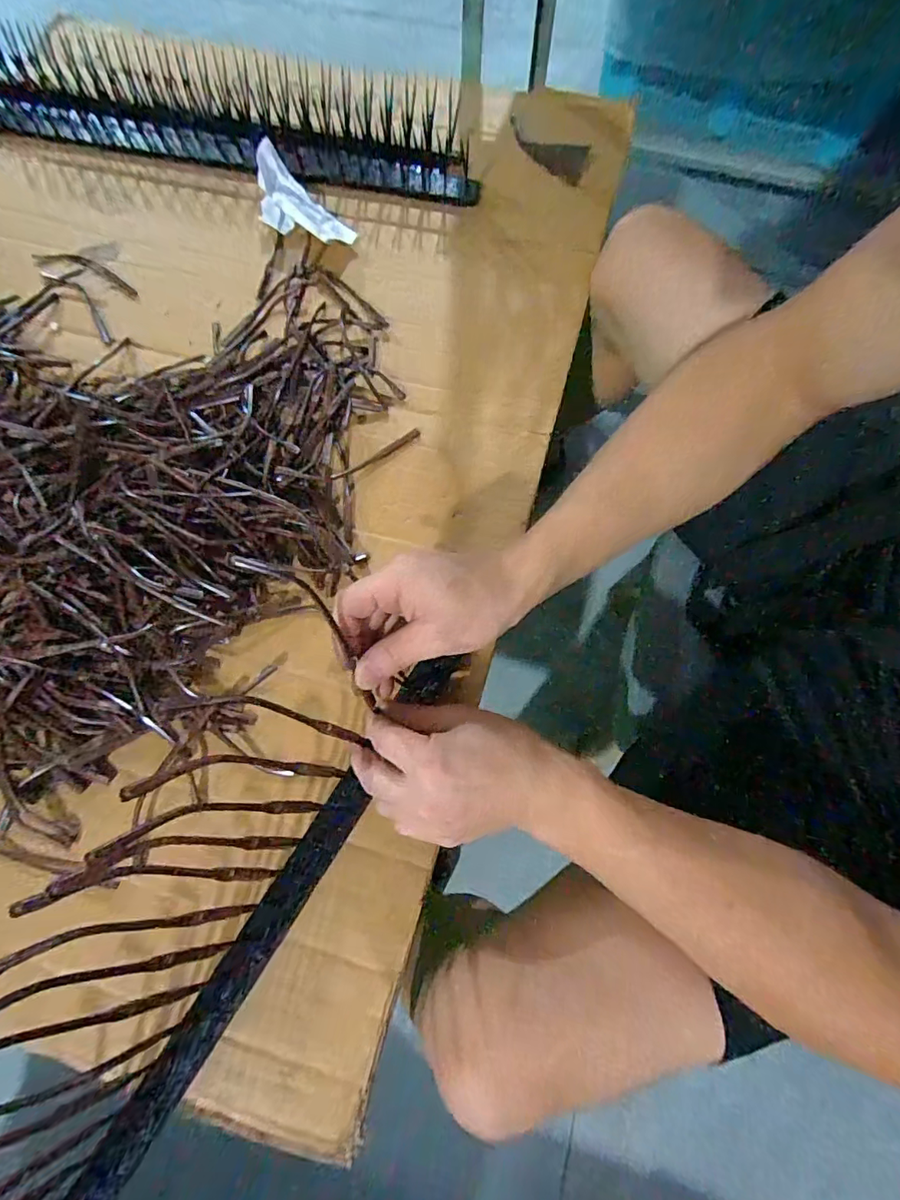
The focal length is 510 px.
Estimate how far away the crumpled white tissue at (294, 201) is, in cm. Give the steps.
Edge pixels: (258, 143), (353, 246)
Actual span ≈ 15.2 cm
Span in the image = sqrt((353 - 258)^2 + (246 - 143)^2) = 140 px
Distance = focal length * actual span / span in the image = 510 * 15.2 / 140 = 55.4 cm
